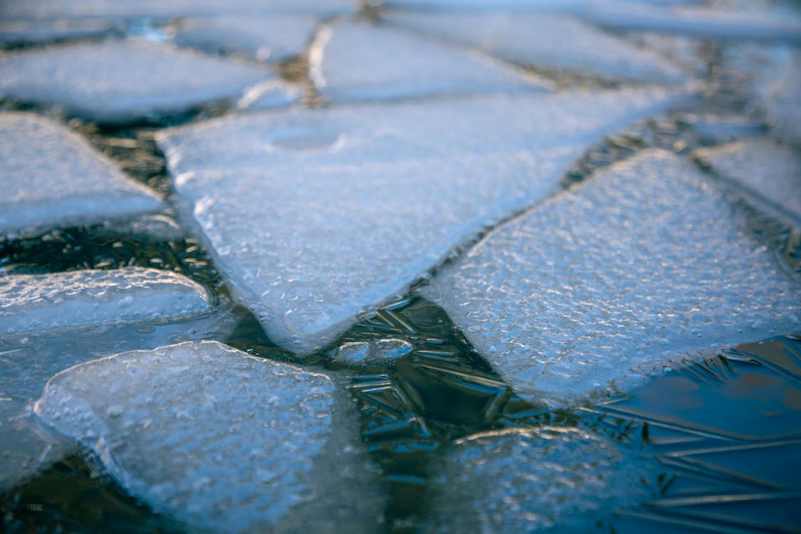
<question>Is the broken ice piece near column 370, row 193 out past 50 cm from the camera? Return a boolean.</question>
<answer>True</answer>
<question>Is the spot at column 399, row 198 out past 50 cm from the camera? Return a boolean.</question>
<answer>True</answer>
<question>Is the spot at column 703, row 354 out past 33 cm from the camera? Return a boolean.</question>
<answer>True</answer>
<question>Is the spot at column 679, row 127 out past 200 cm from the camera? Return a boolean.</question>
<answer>False</answer>
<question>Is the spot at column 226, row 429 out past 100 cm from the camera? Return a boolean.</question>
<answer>False</answer>
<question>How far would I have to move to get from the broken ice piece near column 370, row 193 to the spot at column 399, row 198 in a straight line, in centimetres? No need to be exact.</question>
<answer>3</answer>
